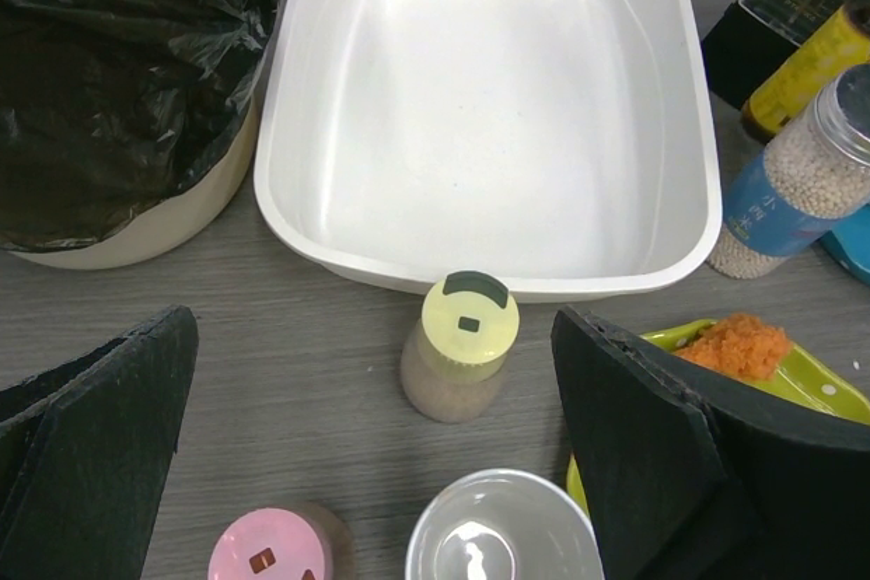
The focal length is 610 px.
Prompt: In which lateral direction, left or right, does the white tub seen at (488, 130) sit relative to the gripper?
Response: right

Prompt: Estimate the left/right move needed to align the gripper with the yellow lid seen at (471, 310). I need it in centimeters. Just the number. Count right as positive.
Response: 4.0

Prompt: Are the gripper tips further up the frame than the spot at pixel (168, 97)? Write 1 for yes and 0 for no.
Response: 0

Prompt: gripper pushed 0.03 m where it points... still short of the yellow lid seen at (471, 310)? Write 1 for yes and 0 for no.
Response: 1

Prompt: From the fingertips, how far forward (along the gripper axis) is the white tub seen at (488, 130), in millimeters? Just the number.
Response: 283

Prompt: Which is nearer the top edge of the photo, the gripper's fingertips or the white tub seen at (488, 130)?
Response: the white tub seen at (488, 130)

